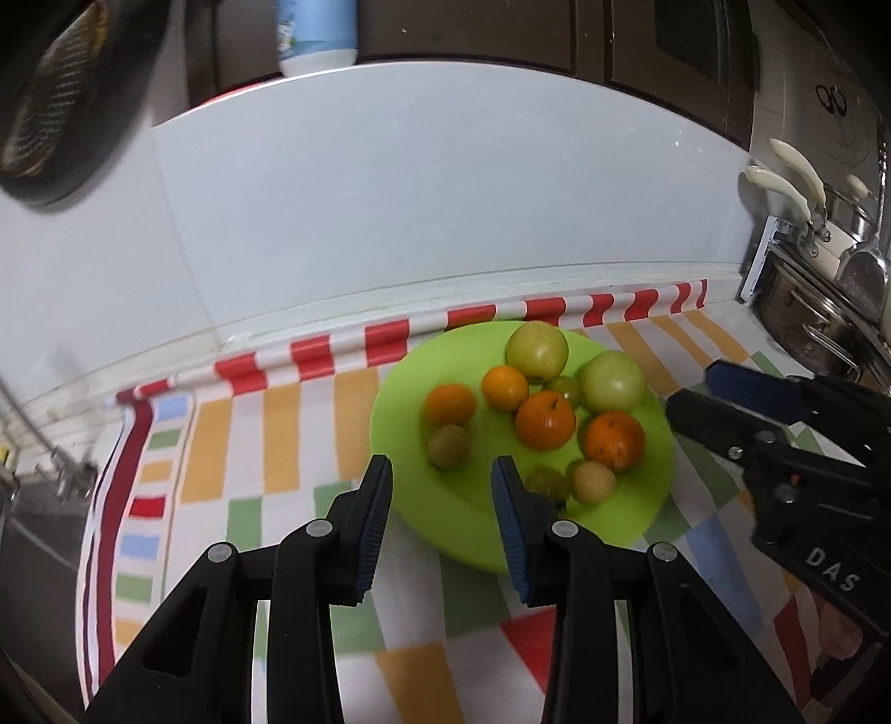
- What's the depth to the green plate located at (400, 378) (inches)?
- about 10.2 inches
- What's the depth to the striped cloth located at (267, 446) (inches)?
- about 9.3 inches
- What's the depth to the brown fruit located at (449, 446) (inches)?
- about 8.3 inches
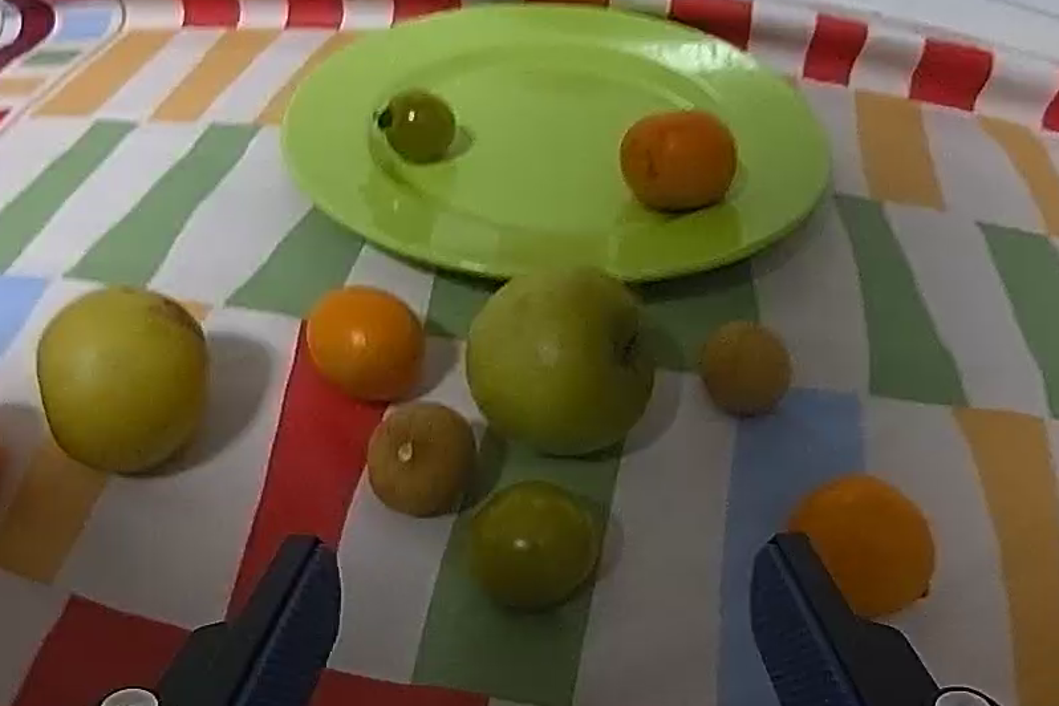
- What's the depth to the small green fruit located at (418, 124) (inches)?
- about 11.8 inches
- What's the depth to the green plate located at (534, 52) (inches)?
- about 14.8 inches
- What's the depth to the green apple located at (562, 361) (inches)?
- about 7.6 inches
